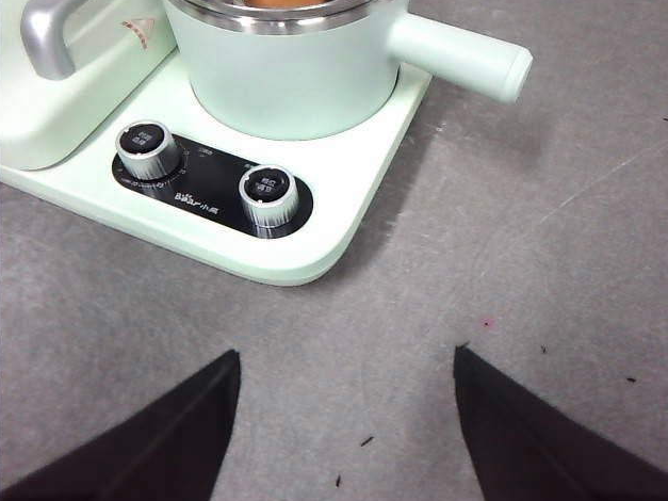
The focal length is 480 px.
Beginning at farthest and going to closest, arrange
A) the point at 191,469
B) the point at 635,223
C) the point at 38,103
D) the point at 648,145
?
the point at 648,145 → the point at 635,223 → the point at 38,103 → the point at 191,469

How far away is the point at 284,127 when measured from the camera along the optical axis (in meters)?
0.313

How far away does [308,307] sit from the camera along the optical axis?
0.319m

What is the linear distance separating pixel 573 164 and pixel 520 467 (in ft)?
1.162

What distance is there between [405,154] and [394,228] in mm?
74

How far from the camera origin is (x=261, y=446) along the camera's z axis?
0.902 feet

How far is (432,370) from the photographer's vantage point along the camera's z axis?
0.973 feet

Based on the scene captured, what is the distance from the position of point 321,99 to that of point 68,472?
25.9cm

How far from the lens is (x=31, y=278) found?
33.3 centimetres

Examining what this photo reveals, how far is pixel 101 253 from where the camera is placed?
0.343m

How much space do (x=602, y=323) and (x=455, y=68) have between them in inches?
7.40

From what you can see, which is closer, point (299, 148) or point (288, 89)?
point (288, 89)

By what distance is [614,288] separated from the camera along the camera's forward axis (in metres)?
0.324

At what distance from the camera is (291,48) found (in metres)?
0.263

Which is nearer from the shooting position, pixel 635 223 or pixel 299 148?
pixel 299 148

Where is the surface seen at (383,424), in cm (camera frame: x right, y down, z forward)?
(2.9, 10.2, 28.0)

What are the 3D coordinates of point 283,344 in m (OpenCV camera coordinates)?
(-0.032, 0.060, 0.306)

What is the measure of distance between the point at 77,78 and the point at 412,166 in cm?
24.1

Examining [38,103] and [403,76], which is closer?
[38,103]

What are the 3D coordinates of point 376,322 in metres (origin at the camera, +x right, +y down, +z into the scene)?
(0.028, 0.047, 0.313)

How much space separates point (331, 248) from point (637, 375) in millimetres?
203

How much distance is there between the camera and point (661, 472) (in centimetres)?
6.7

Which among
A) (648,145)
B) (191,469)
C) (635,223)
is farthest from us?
(648,145)
